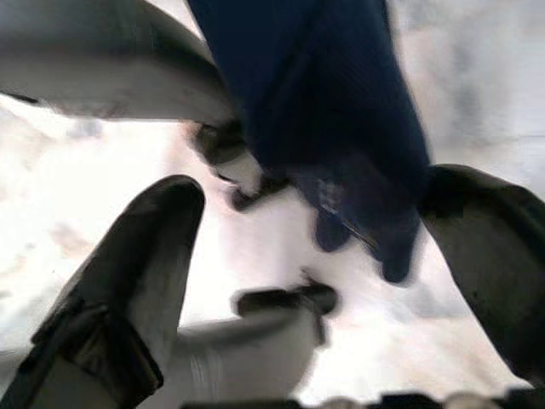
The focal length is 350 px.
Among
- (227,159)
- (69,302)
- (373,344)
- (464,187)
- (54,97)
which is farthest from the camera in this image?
(373,344)

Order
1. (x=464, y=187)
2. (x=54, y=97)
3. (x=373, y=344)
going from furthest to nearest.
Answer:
(x=373, y=344) > (x=54, y=97) > (x=464, y=187)

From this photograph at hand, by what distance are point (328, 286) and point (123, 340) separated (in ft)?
1.920

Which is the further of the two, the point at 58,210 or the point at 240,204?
the point at 58,210

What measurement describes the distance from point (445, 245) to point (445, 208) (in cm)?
1.1

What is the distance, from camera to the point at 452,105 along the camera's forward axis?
63.0 centimetres

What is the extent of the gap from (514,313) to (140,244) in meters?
0.076

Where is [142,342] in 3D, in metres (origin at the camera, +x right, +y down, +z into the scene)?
(-0.025, 0.027, 0.064)

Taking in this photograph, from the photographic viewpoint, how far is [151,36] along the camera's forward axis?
21.5 cm

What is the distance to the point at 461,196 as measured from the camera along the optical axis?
0.275 feet

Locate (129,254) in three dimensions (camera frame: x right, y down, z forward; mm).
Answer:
(-28, 10, 66)

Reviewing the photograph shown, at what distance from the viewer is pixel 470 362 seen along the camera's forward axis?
1.798 ft

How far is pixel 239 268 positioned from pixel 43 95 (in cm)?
50.9

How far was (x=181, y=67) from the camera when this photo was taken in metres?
0.244

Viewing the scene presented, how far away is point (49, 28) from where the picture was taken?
0.571ft

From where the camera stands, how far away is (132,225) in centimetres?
7.2

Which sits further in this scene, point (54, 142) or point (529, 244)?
point (54, 142)

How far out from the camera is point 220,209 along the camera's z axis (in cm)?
70.9

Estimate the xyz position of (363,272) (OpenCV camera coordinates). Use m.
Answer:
(0.157, 0.127, 0.612)

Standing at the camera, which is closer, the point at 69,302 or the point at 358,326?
the point at 69,302

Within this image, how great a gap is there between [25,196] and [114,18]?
89.5 cm

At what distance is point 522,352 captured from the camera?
0.066 metres
